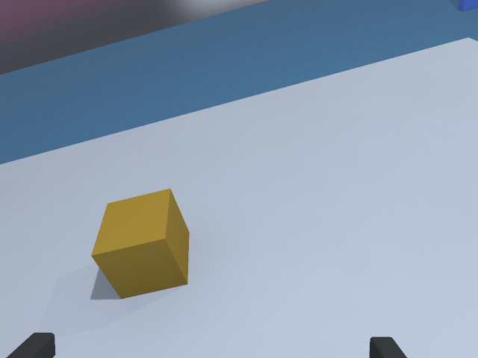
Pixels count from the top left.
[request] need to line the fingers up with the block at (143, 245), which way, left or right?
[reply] left
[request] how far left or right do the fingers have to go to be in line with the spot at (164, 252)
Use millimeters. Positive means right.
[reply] -26
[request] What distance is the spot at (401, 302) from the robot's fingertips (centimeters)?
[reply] 8.4
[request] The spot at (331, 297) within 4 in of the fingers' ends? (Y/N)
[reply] Y
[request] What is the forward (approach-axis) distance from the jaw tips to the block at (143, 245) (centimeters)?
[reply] 5.4
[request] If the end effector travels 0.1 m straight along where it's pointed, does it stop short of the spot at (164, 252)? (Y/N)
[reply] N
